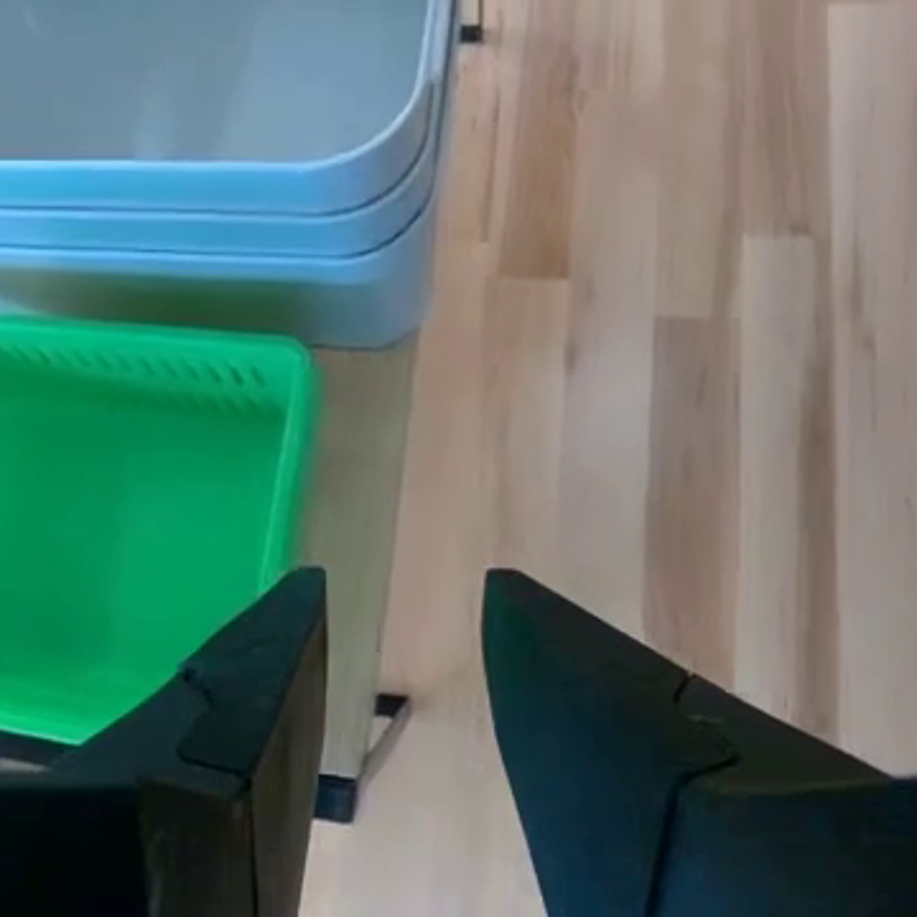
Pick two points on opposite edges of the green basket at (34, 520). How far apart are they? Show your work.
True size ≈ 11.9 cm
Opposite edges: (1, 730), (52, 320)
Size in the image = √((52 - 1)² + (730 - 320)²) = 413 px
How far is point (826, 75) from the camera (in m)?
0.451
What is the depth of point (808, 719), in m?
0.376
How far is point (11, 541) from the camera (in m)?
0.295
